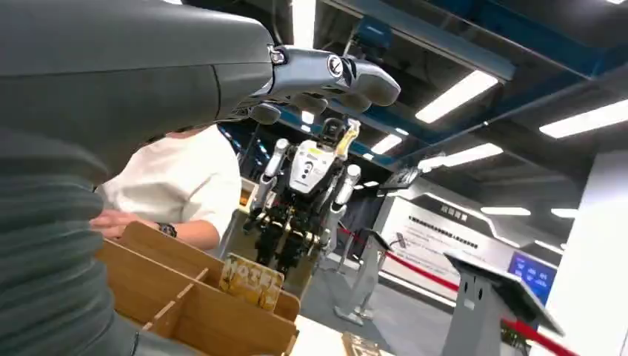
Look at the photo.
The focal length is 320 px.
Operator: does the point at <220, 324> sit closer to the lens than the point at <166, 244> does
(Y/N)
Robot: Y
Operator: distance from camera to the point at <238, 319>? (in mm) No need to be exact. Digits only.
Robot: 274
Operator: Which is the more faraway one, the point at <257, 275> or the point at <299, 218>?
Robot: point at <299, 218>
